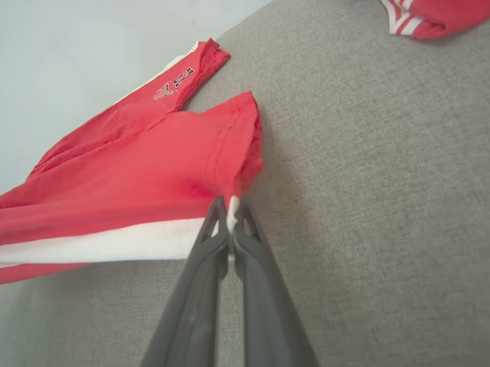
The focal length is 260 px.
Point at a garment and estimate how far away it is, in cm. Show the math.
Position in the image: (119, 190)
Edges: (0, 283), (256, 105)
Span in pixels = √((256 - 0)² + (283 - 105)²) = 312 px
Actual span ≈ 25.5 cm
Distance from the camera = focal length · actual span / span in pixels = 260 · 25.5 / 312 = 21.2 cm
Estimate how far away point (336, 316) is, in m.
0.12
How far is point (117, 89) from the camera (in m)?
0.62
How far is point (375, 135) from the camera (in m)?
0.15
